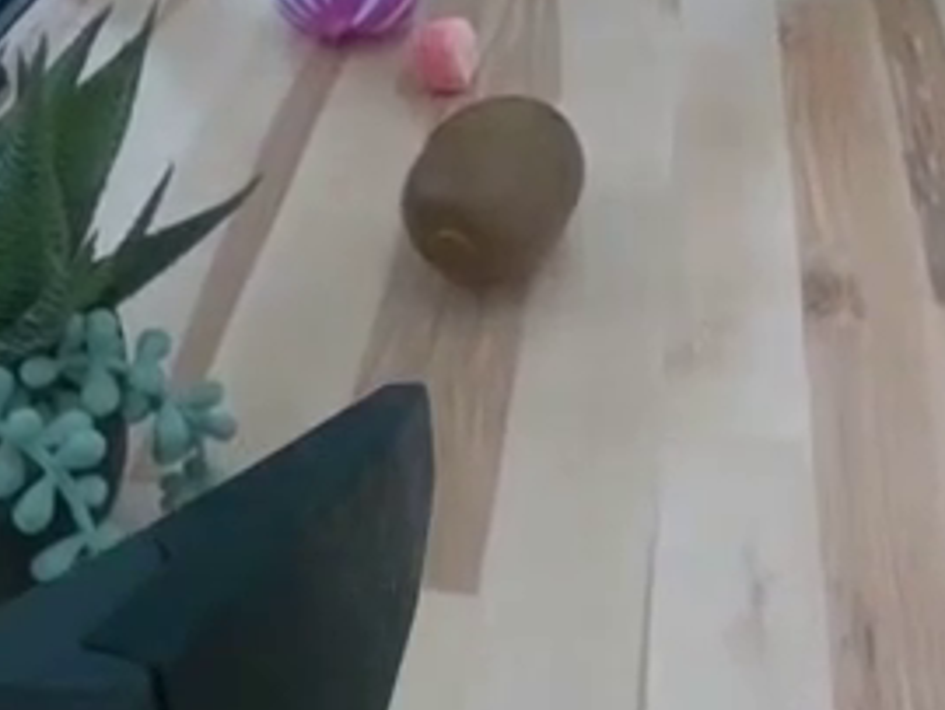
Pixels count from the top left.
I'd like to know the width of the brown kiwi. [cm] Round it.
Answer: Around 5 cm, I'd say.
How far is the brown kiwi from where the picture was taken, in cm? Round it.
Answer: Its depth is about 34 cm.
